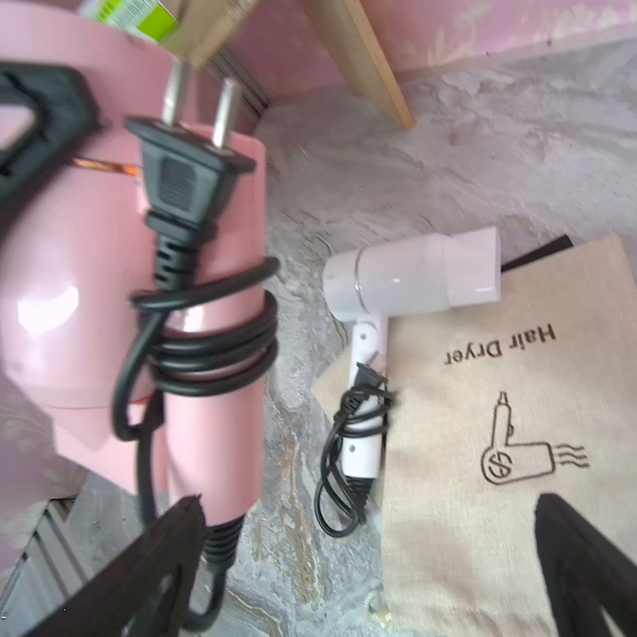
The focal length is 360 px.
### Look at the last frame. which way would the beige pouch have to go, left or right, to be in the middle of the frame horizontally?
left

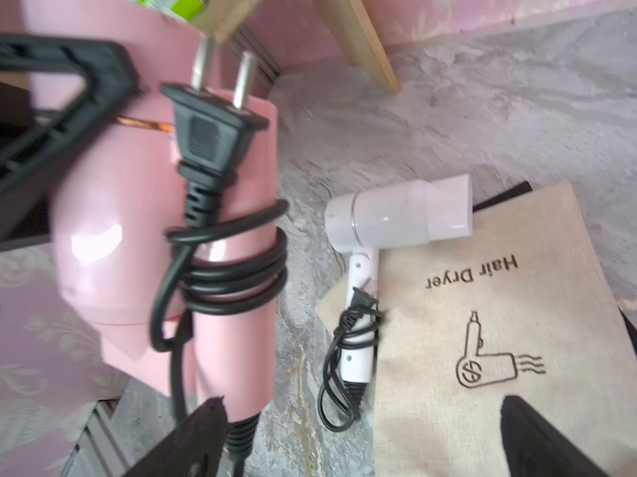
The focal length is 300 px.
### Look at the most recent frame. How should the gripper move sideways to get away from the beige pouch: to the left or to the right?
left

